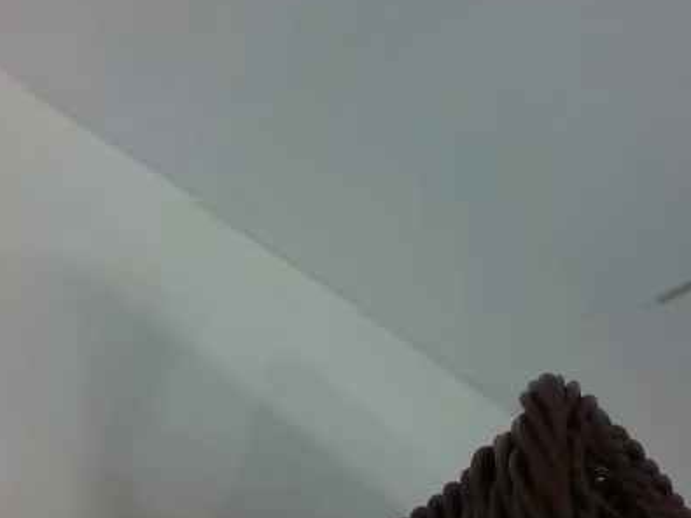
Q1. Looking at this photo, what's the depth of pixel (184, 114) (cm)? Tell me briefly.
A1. The range from the camera to pixel (184, 114) is 40.9 cm.

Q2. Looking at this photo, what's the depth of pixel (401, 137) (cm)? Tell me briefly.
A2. The range from the camera to pixel (401, 137) is 43.1 cm.

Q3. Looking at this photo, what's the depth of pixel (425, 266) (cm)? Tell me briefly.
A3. The range from the camera to pixel (425, 266) is 49.4 cm.

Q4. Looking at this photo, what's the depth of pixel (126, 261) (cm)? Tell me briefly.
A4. The range from the camera to pixel (126, 261) is 38.8 cm.

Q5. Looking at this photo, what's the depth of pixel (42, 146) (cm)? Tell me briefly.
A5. The range from the camera to pixel (42, 146) is 38.4 cm.

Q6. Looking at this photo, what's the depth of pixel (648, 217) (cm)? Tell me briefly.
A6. The range from the camera to pixel (648, 217) is 48.8 cm.

